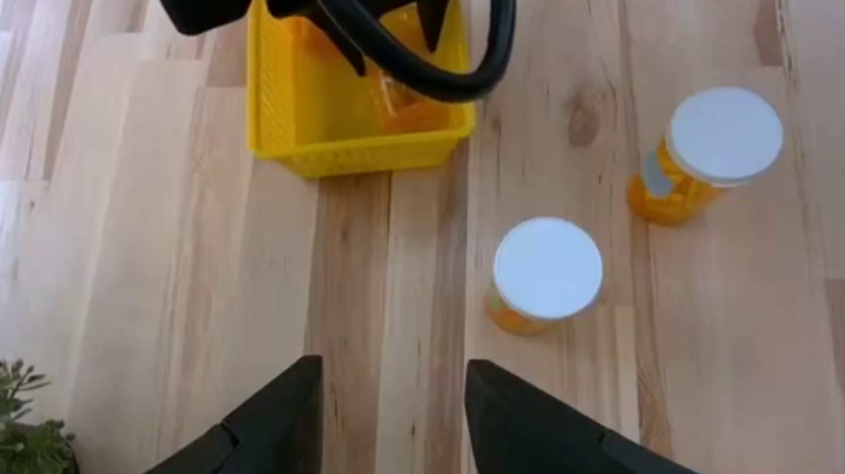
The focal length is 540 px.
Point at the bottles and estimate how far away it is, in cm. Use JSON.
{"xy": [546, 275], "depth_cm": 23.0}
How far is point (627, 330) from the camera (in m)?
0.28
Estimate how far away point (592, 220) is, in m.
0.30
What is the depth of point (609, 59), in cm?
32.1
